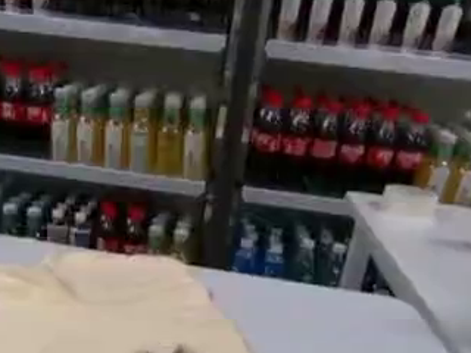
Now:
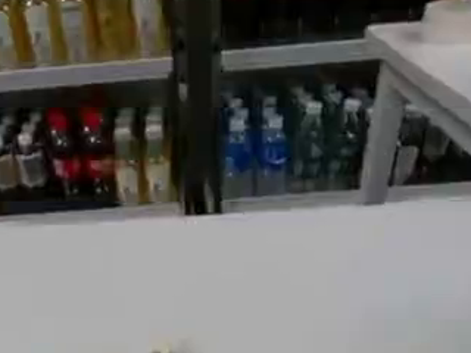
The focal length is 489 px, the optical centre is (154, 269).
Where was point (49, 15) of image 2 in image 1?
[122, 134]
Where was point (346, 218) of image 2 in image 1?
[267, 286]
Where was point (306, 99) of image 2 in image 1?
[304, 236]
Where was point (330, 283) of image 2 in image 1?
[243, 308]
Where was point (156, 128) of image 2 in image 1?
[183, 232]
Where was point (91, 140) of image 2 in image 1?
[131, 230]
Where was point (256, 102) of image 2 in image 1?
[267, 230]
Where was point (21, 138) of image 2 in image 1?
[77, 216]
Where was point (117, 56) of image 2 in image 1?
[165, 173]
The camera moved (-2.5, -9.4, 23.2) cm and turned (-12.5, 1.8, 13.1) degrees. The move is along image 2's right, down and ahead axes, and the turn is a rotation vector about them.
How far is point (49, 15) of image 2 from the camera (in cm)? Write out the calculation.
Match in image 1: (122, 134)
Lens distortion: small
Without the rotation = (122, 134) rotated by (12.5, -1.8, -13.1) degrees = (58, 24)
Parallax in x = 58 − 49 = 9 px, too small to triangulate
Depth ≈ 95.2 cm
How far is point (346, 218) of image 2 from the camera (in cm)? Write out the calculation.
Match in image 1: (267, 286)
Lens distortion: small
Without the rotation = (267, 286) rotated by (12.5, -1.8, -13.1) degrees = (242, 154)
Parallax in x = 242 − 346 = -104 px
Pixels from centre = 242 − 154 = 88 px
Depth = (focal length × move right − pixels from centre × move ahead) / parallax = (489 × (-2.5) − 88 × 23.2) / (-104) = (-1222.5 − 2041.6) / (-104) = -3264.1 / (-104) = 31.4 cm
